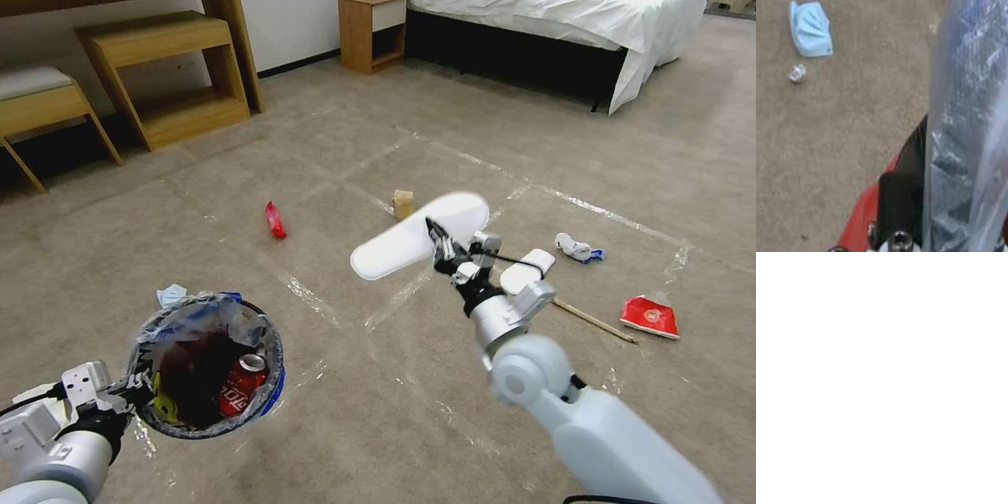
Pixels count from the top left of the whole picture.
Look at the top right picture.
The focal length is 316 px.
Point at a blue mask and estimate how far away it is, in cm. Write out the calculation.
Position in the image: (809, 29)
Edges: (790, 31), (829, 25)
Size in pixels = sqrt((829 - 790)^2 + (31 - 25)^2) = 39 px
Physical size ≈ 8.2 cm
Distance = focal length * physical size / size in pixels = 316 * 8.2 / 39 = 66.4 cm
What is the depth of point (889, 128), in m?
0.61
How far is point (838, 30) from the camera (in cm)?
70.1
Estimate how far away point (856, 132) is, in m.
0.59
